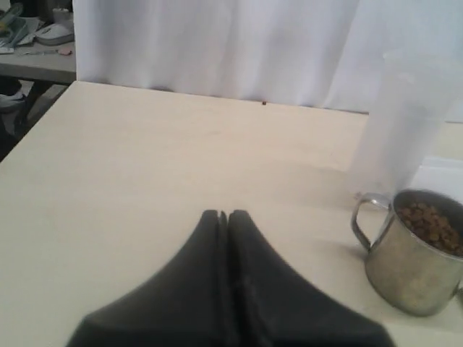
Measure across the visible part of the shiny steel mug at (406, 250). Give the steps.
True size ≈ 10.9 cm
Edge pixels: (406, 189), (406, 311)
Size in the image = 311 - 189 = 122 px
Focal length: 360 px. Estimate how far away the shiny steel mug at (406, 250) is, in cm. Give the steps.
Depth = focal length · true size / size in the image = 360 · 10.9 / 122 = 32.2 cm
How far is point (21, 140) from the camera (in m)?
0.460
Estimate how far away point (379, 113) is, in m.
0.385
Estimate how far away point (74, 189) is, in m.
0.398
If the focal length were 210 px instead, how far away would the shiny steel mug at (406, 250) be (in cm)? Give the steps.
Depth = focal length · true size / size in the image = 210 · 10.9 / 122 = 18.8 cm
